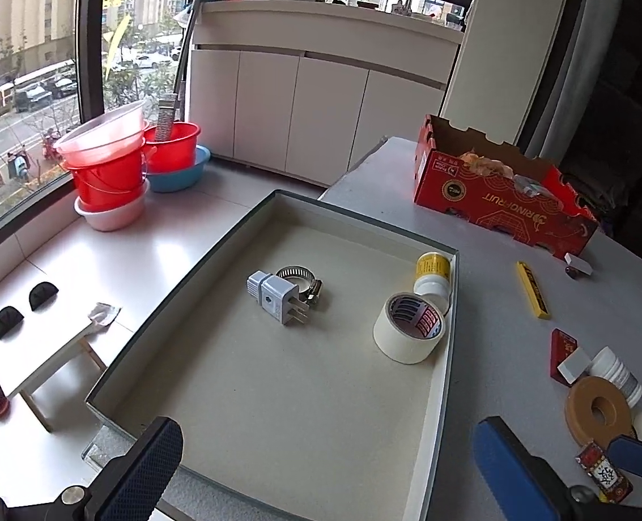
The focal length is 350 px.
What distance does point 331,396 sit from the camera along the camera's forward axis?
0.227 metres

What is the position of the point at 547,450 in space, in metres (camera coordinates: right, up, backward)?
(0.190, -0.148, -0.211)

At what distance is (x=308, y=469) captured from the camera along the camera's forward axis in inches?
7.25

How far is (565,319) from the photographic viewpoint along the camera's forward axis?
34.9 cm

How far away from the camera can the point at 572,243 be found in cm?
44.1

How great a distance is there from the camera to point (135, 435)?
17.9 cm

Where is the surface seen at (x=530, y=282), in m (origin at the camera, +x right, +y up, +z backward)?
(0.258, -0.018, -0.376)

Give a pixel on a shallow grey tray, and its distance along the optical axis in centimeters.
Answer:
(436, 444), 17.9 centimeters

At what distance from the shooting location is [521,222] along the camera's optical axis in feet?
1.483

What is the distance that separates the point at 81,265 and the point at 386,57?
51.46 inches

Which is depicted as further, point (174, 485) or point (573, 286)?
point (573, 286)

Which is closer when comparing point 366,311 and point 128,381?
point 128,381

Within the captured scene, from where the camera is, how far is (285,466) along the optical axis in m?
0.183

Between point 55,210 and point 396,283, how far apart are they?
4.679 feet

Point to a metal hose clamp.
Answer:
(300,277)

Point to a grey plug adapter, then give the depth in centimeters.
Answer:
(277, 297), 25.4 centimeters

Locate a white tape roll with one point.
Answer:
(408, 328)

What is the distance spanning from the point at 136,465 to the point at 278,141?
1.531m

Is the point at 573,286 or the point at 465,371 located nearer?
the point at 465,371

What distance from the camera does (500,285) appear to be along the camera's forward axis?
37.3 cm

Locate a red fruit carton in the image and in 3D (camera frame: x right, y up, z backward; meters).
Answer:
[501,189], at (0.247, 0.107, -0.434)

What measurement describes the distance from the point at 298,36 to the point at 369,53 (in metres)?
0.289

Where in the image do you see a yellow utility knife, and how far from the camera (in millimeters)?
(533, 290), 364 millimeters
